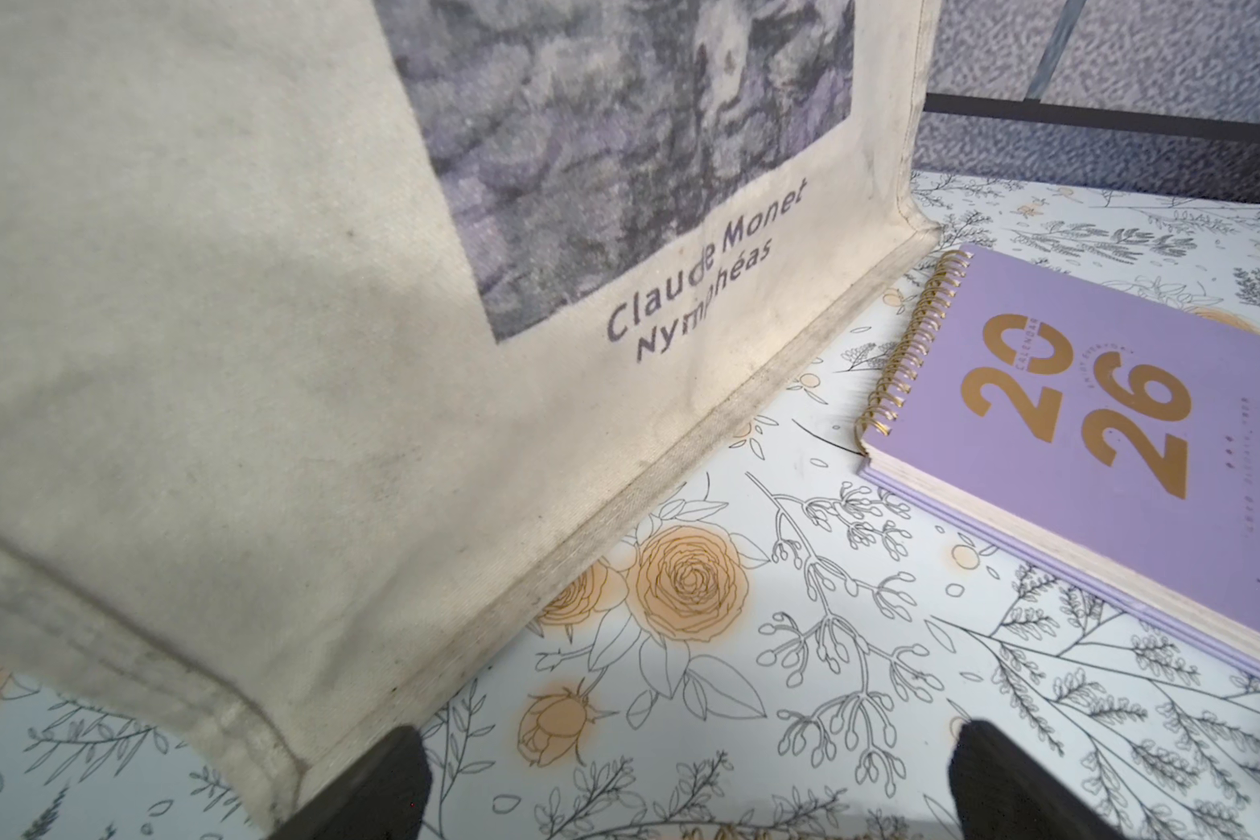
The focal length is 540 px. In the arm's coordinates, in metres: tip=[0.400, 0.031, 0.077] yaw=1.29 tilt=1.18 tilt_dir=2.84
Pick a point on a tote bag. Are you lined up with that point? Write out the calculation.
Tote bag: at (154, 294)
Going straight down, the gripper lands at: (677, 811)
Offset right in the image ~ -0.080 m
Offset up in the image ~ 0.043 m
Image right, in the arm's axes = (cos(yaw), sin(yaw)) = (cos(1.29), sin(1.29)) = (0.277, 0.961)
Image up, in the arm's axes = (-sin(yaw), cos(yaw)) = (-0.961, 0.277)
Move = offset right * image right + offset up * image up = -0.080 * (0.277, 0.961) + 0.043 * (-0.961, 0.277) = (-0.063, -0.065) m
Target = tip + move = (0.400, 0.031) + (-0.063, -0.065) = (0.337, -0.034) m
Distance to move = sqrt((-0.063)**2 + (-0.065)**2) = 0.091 m
Lined up (within 0.02 m)? 0.091 >= 0.02, so no
